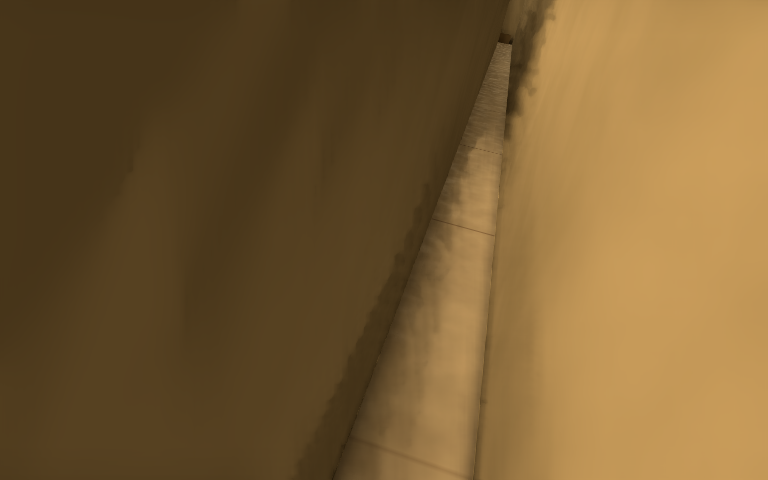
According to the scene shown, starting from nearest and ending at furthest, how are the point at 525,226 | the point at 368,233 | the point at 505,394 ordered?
the point at 368,233 < the point at 505,394 < the point at 525,226

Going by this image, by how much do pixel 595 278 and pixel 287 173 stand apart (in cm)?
33.3

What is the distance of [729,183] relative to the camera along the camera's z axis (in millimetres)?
242

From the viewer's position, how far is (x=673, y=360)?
0.247 meters

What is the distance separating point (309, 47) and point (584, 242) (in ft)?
1.297

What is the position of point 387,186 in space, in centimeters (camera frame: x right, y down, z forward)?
(0.3, -4.7, 39.8)

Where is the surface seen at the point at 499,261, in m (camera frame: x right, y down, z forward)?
(0.280, 0.052, 1.089)

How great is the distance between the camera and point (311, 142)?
7.13 inches

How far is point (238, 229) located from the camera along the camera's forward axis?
140 mm

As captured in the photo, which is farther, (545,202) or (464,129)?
(464,129)

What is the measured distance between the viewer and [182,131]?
0.100 meters

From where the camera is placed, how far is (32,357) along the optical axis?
0.077m

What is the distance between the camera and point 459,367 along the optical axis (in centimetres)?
86.8

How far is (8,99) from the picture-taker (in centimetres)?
6.2

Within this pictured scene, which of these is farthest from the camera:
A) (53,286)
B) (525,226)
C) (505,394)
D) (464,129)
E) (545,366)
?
(464,129)

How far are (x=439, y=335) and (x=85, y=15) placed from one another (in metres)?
0.912

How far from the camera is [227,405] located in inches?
6.75

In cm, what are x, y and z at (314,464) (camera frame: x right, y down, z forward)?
(-6.7, 21.7, 43.4)

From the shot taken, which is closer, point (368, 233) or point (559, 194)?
point (368, 233)

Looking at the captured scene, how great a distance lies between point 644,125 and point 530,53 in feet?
6.248

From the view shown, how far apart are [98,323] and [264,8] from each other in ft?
0.286

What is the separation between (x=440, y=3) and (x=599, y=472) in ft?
1.285

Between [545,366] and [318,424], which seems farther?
[545,366]
